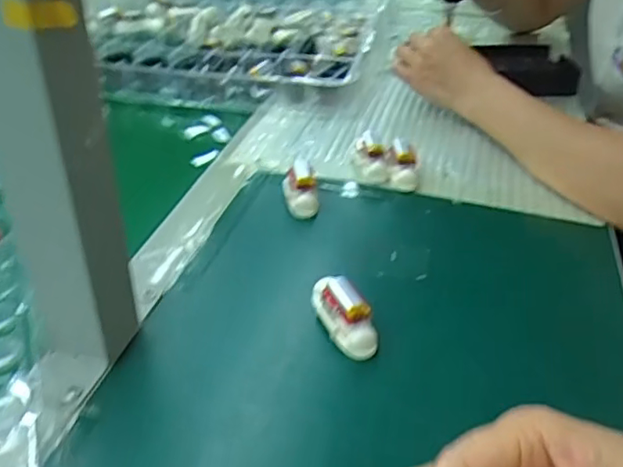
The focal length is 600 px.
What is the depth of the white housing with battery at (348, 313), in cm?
36.6
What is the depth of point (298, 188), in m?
0.470
